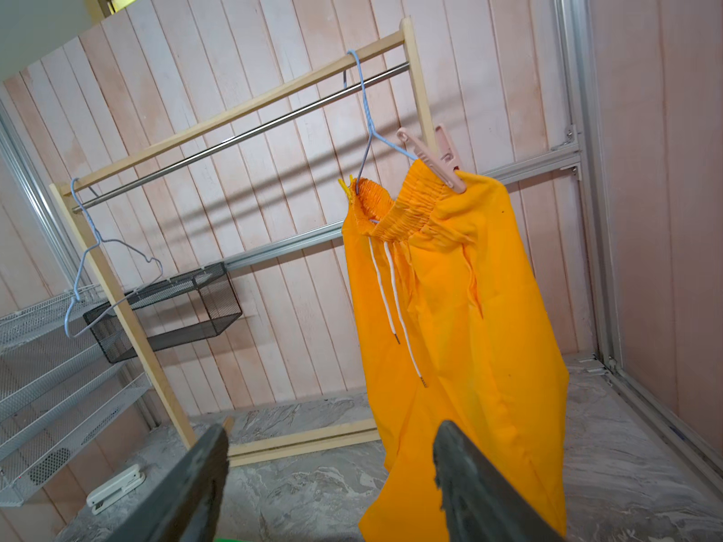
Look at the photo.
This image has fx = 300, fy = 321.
How much is the distance from the spot at (284, 191) to the pink clothespin at pixel (434, 159)?
A) 972 mm B) 477 mm
B)
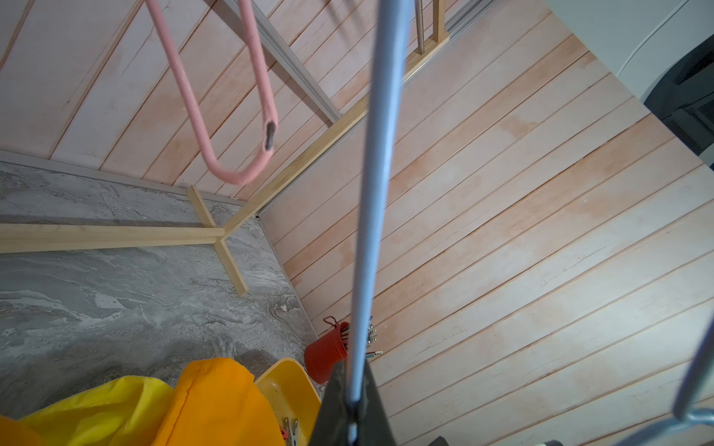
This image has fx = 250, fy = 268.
How much is the distance from the spot at (451, 316) to the yellow tub at pixel (285, 385)?
A) 307 mm B) 622 mm C) 437 mm
C)
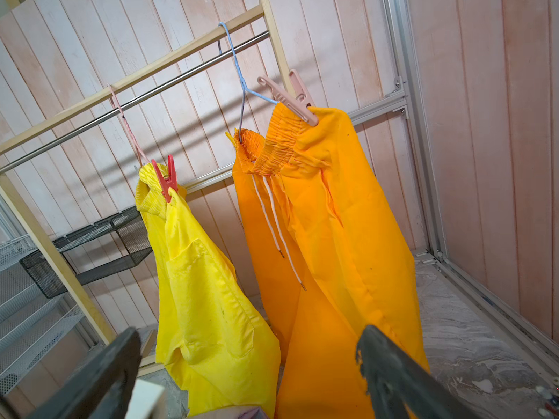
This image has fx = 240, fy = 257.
How much is the distance from the pale pink clothespin at pixel (287, 98) to the spot at (419, 345)?
A) 284 mm B) 589 mm C) 1221 mm
A)
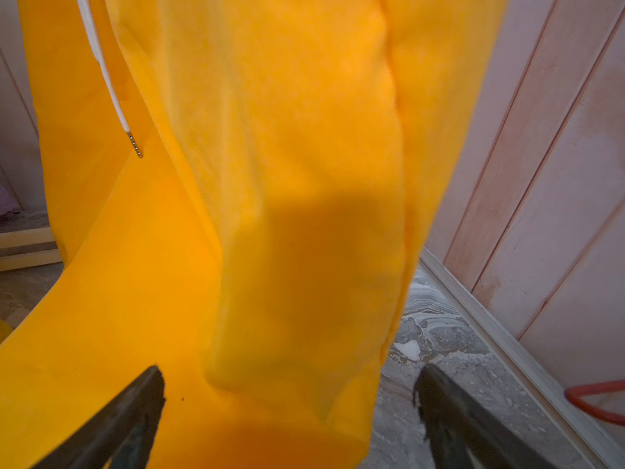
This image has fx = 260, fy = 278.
How much is the distance from the spot at (469, 271) to the spot at (154, 410)?
A) 773 mm B) 171 mm C) 364 mm
C)
